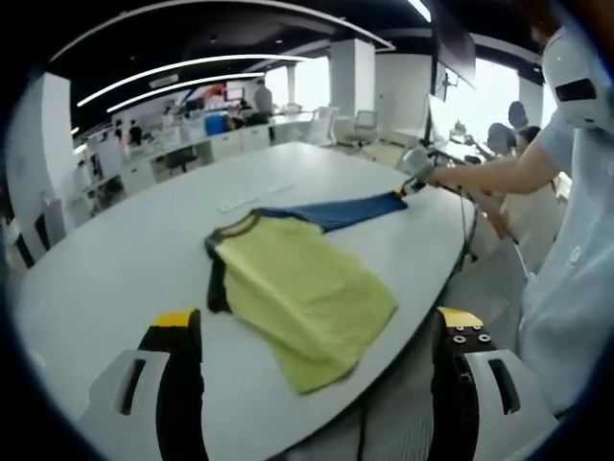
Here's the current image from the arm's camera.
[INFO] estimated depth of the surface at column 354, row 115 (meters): 4.00
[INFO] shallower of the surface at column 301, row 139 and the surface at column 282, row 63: surface at column 301, row 139
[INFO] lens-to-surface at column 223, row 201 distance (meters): 0.64
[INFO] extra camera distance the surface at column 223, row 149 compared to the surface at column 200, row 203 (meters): 1.54
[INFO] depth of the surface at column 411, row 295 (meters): 0.33
